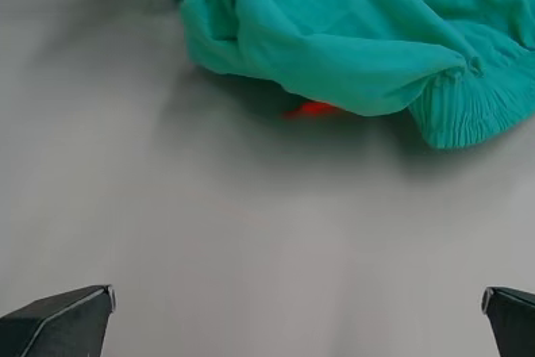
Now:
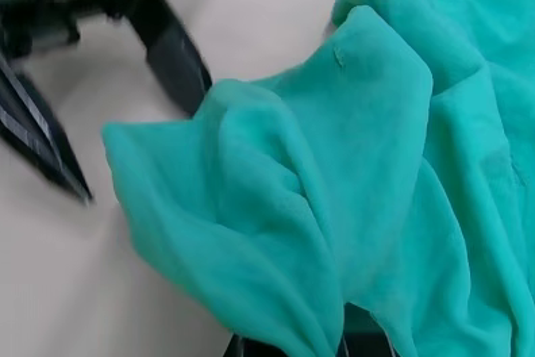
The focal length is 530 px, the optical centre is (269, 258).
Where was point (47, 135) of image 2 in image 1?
moved
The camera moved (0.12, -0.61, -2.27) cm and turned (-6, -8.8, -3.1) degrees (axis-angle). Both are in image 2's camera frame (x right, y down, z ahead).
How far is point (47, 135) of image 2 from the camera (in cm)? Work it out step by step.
Match in image 1: it moved, so can't triangulate
Depth by eye ≈ 18.8 cm
